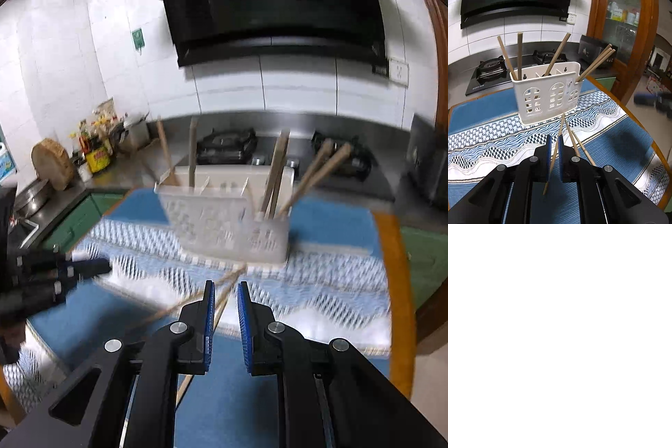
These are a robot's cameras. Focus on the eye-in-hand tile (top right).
If I'm looking through this camera, how far away is the blue patterned cloth at (485, 134)? -> The camera is 248 mm from the blue patterned cloth at (485, 134).
Say how far the gas hob at (490, 72) is from the round wooden table at (617, 137). -> Around 723 mm, point to point.
For the gas hob at (490, 72) and the round wooden table at (617, 137), how much farther from the camera is the first? -> 227 mm more distance.
Find the depth of the black appliance at (595, 50). -> Maybe 657 mm.
What depth does the camera see the white plastic utensil holder at (547, 96) at? -> It's roughly 252 mm from the lens.
Compute the depth of the spot at pixel (487, 36) in camera coordinates. -> About 533 mm from the camera.
